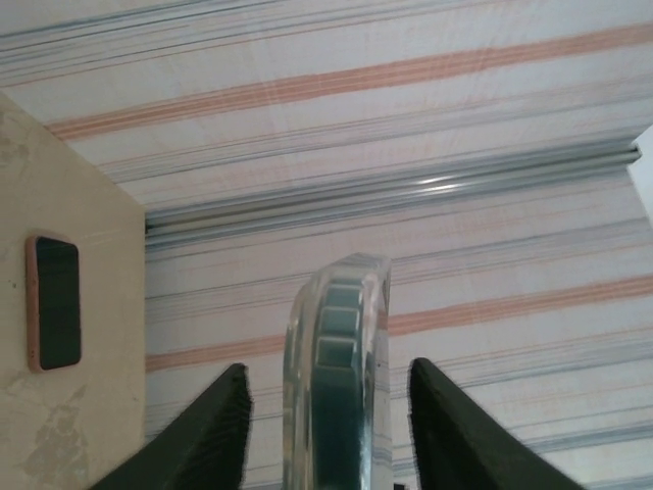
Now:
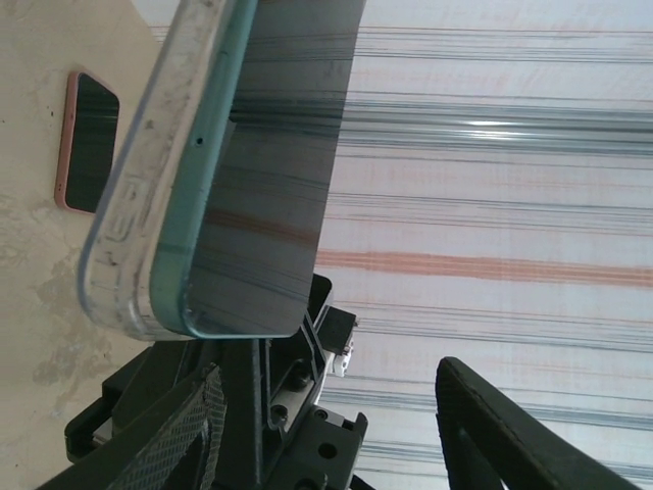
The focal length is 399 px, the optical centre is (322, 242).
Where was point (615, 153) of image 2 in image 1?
[543, 185]
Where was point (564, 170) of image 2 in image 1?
[504, 209]
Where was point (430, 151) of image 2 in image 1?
[380, 216]
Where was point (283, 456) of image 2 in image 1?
moved
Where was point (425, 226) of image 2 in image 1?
[392, 287]
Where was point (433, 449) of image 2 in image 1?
out of view
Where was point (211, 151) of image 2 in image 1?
moved
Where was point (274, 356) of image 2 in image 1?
out of view
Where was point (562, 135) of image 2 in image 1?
[493, 178]
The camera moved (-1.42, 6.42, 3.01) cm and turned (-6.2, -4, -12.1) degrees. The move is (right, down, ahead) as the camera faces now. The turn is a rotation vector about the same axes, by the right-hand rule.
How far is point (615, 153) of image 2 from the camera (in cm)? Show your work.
Match in image 1: (543, 185)
Lens distortion: small
Corrected for the turn = (543, 185) rotated by (6.2, 4, 12.1) degrees = (597, 191)
Parallax in y = 191 - 153 = 38 px
Pixels from centre = 191 - 242 = -51 px
Depth = (focal length × move down - pixels from centre × move ahead) / parallax = (399 × 6.42 - (-51) × 3.01) / 38 = (2561.58 - (-153.51)) / 38 = 2715.09 / 38 = 71.4 cm
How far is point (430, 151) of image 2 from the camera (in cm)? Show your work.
Match in image 1: (380, 216)
Lens distortion: small
Corrected for the turn = (380, 216) rotated by (6.2, 4, 12.1) degrees = (418, 188)
Parallax in y = 188 - 151 = 37 px
Pixels from centre = 188 - 242 = -54 px
Depth = (focal length × move down - pixels from centre × move ahead) / parallax = (399 × 6.42 - (-54) × 3.01) / 37 = (2561.58 - (-162.54)) / 37 = 2724.12 / 37 = 73.6 cm
